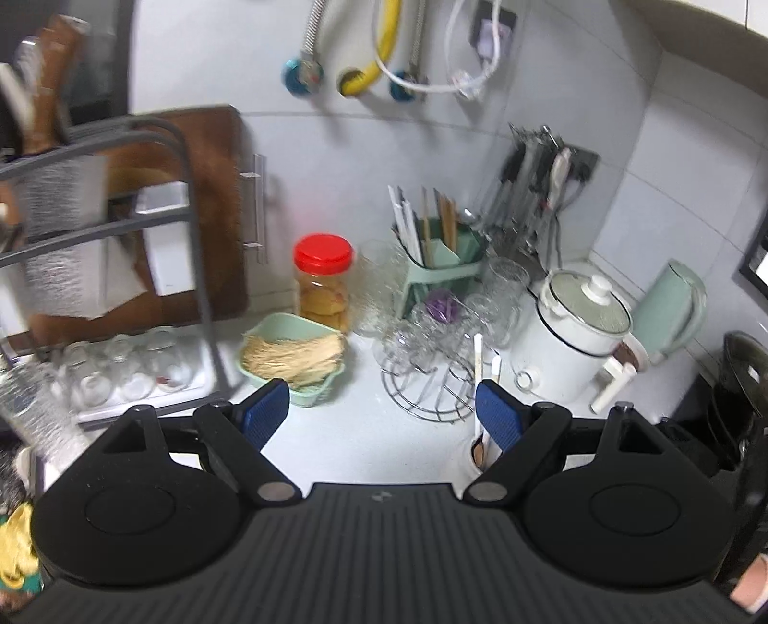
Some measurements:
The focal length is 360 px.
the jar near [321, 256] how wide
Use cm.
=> 8.0 centimeters
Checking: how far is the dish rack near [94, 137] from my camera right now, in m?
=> 0.226 meters
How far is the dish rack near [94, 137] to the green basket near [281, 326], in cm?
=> 40.3 centimeters
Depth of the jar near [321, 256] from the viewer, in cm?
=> 52.6 centimeters
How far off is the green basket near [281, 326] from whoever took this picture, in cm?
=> 56.7 centimeters
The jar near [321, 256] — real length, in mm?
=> 142 millimeters
